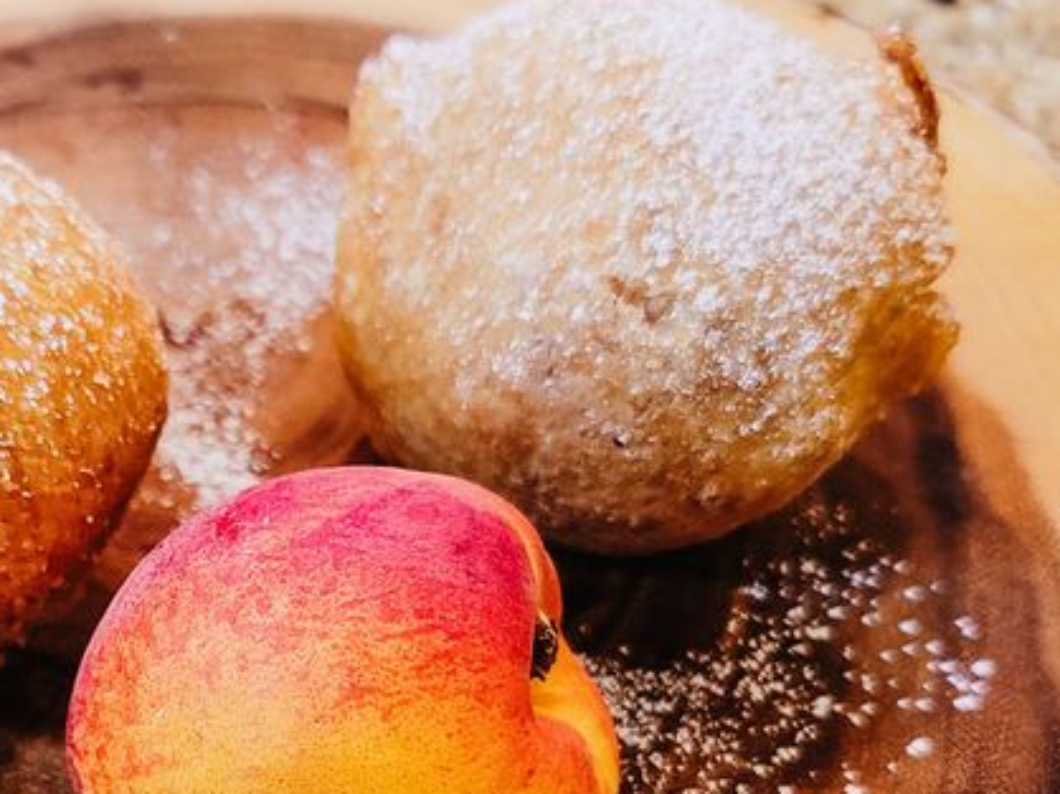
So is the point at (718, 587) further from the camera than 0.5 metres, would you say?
no
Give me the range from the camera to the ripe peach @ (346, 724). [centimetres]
24.9 centimetres, roughly.
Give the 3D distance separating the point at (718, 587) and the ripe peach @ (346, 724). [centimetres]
It's about 7.8 centimetres.
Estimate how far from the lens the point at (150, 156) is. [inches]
It's roughly 13.9 inches from the lens.
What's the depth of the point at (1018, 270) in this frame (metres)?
0.330 metres from the camera.
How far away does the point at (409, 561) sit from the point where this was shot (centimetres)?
About 25.6 centimetres from the camera.
